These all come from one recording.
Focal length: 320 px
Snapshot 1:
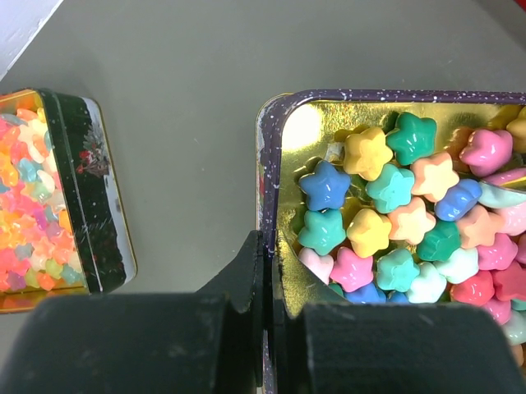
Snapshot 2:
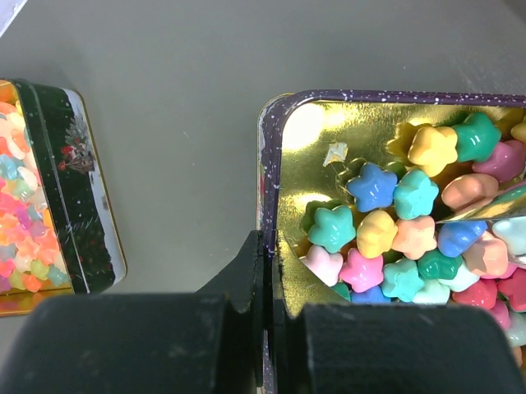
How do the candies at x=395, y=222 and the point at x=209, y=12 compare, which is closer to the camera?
the candies at x=395, y=222
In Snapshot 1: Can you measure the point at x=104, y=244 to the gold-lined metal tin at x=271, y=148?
21.4 centimeters
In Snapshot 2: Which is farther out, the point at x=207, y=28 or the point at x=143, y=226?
the point at x=143, y=226
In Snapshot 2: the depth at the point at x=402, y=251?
16.9 centimeters
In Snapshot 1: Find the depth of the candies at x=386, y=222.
15.6 centimeters
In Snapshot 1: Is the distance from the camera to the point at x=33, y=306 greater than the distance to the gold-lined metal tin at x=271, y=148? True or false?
true
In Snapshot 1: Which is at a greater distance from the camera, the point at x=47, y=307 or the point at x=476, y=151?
the point at x=476, y=151
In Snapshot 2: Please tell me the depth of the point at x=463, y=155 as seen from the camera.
15.3 centimeters
